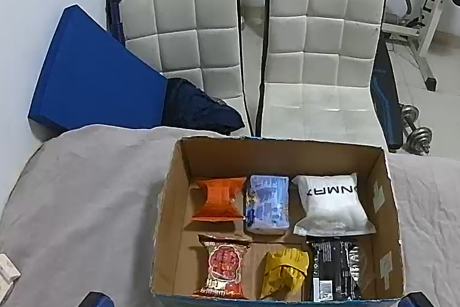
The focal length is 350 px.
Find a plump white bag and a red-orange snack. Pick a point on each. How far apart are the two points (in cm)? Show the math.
Plump white bag: at (330, 200), depth ≈ 53.6 cm
Red-orange snack: at (218, 208), depth ≈ 54.6 cm
Offset in the image plane ≈ 17.3 cm
Depth offset = 54.6 - 53.6 = 1.0 cm
Distance = √(offset in the image plane² + depth offset²) = √(17.3² + 1.0²) = 17.3 cm
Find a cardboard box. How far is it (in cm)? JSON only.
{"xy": [180, 255], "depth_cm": 54.9}
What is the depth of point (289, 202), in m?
0.60
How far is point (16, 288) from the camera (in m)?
0.48
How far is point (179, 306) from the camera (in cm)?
47.8
